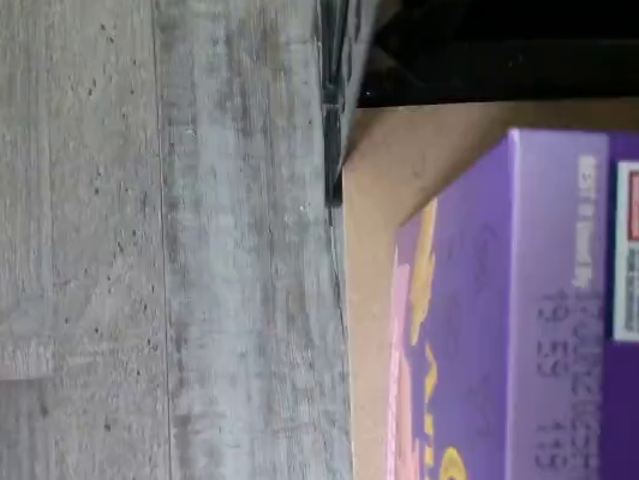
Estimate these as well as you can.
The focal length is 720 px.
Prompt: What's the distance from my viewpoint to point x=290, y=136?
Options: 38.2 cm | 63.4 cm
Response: 38.2 cm

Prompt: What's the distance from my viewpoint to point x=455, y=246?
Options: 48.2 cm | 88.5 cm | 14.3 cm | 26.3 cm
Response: 14.3 cm

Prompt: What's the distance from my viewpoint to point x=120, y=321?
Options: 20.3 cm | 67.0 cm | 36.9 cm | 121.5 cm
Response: 36.9 cm

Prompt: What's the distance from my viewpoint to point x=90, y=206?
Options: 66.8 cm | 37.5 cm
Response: 37.5 cm

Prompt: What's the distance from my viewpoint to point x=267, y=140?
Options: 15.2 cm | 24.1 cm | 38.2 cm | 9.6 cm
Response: 38.2 cm

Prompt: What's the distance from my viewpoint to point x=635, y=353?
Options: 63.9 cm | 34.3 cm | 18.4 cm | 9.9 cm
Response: 9.9 cm

